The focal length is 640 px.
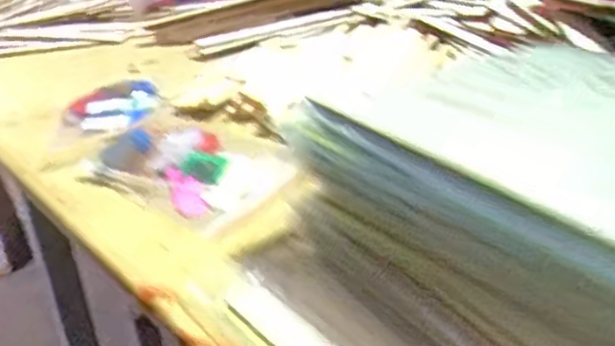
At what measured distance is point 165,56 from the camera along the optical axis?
59.8cm

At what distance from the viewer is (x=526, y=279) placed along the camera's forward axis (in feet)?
0.538

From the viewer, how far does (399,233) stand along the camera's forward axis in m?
0.209

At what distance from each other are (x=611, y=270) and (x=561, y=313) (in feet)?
0.075

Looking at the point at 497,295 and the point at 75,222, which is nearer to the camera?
the point at 497,295

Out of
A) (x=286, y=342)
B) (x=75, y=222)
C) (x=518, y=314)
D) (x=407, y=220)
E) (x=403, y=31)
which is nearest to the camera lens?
(x=518, y=314)

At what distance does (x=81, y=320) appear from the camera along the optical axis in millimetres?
970

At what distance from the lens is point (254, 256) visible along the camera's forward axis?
0.273 metres

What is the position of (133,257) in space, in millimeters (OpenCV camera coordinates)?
(-79, 38, 288)

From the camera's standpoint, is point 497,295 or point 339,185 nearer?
point 497,295

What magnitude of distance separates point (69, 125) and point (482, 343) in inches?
13.37

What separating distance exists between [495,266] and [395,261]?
4.7 cm

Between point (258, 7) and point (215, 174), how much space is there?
342mm

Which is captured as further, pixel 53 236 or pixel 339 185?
pixel 53 236

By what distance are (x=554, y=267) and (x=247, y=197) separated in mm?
182

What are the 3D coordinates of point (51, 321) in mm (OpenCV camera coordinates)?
(-390, 227, 968)

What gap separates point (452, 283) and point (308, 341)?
0.059 meters

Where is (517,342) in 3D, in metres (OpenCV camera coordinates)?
(0.057, 0.046, 0.173)

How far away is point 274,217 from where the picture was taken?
0.922 feet

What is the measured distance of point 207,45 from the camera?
0.568 metres

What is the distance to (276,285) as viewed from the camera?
255 mm

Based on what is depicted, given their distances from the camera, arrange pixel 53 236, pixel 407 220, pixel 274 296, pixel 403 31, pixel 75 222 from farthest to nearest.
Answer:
pixel 53 236 → pixel 403 31 → pixel 75 222 → pixel 274 296 → pixel 407 220

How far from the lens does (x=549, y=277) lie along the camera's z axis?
15.7cm
